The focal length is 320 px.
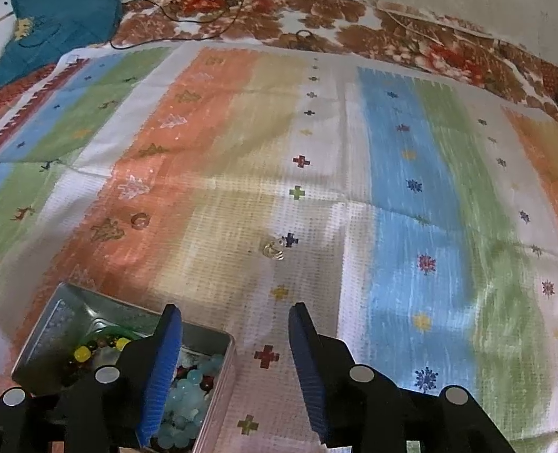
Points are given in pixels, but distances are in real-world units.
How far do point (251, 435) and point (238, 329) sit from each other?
90mm

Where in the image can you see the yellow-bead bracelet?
[81, 354]

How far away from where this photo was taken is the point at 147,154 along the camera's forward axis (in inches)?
15.11

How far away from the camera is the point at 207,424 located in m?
0.155

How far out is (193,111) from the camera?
0.445 metres

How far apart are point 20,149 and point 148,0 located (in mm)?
700

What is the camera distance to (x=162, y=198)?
0.340 meters

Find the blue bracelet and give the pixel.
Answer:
(183, 403)

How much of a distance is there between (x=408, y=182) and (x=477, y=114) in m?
0.313

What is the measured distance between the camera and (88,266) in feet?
0.910

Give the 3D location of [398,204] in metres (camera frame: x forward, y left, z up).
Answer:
(0.349, -0.136, 0.025)

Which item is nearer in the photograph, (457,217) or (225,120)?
(457,217)

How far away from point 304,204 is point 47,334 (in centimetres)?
26.8

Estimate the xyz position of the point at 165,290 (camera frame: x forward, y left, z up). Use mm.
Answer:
(273, 101, -57)

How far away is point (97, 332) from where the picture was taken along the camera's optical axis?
0.233 metres

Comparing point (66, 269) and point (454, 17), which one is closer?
point (66, 269)

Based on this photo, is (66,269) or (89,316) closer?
(89,316)

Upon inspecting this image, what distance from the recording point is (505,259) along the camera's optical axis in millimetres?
309

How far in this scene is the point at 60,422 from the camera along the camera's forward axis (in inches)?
1.96
